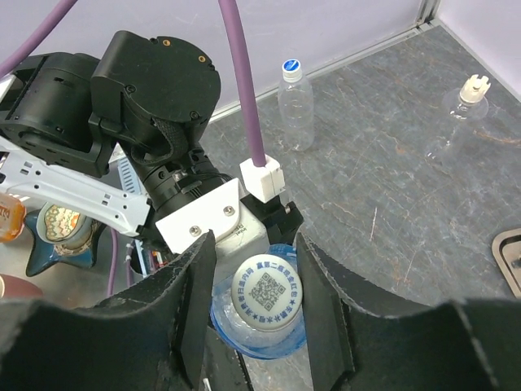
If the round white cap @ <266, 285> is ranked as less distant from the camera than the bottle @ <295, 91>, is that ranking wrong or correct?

correct

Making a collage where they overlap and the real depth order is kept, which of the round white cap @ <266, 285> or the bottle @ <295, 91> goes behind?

the bottle

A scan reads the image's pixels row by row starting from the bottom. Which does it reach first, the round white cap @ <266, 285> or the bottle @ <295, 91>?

the round white cap

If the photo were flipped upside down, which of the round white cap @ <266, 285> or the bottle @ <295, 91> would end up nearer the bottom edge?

the bottle

